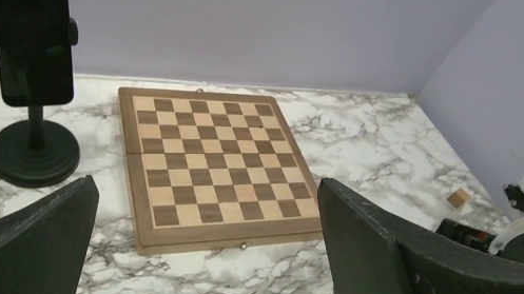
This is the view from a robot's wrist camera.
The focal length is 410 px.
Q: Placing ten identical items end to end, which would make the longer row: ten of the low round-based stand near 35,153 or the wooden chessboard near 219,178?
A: the wooden chessboard
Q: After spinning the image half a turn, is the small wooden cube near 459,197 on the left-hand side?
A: yes
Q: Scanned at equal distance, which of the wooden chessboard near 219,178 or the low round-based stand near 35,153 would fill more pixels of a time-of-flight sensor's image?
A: the wooden chessboard
